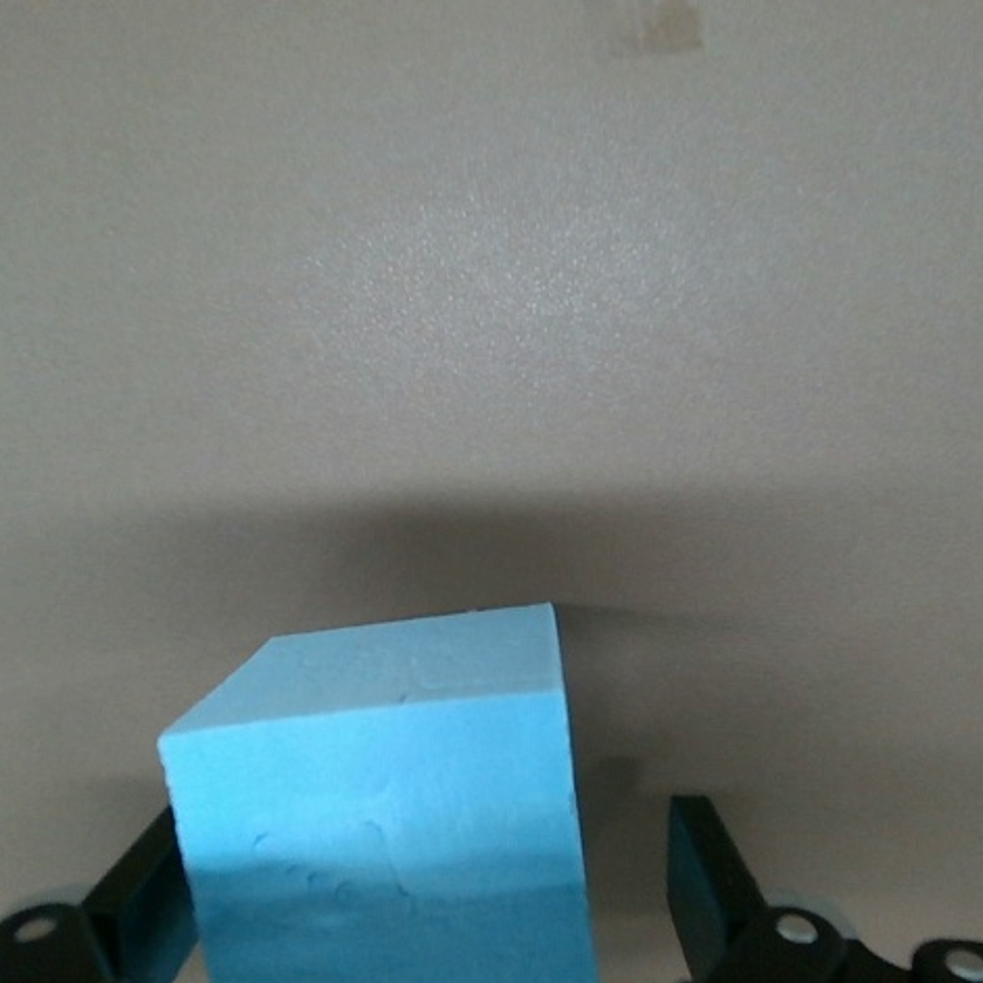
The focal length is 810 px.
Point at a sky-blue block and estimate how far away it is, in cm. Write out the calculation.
Position in the image: (372, 781)
Endpoints: (181, 846), (575, 802)
Span in the image = √((575 − 181)² + (846 − 802)²) = 396 px
Actual span ≈ 5.9 cm
Distance from the camera = focal length × actual span ÷ span in the image = 810 × 5.9 ÷ 396 = 12.1 cm
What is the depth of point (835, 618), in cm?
17.3
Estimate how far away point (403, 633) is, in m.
0.16
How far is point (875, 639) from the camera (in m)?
0.17
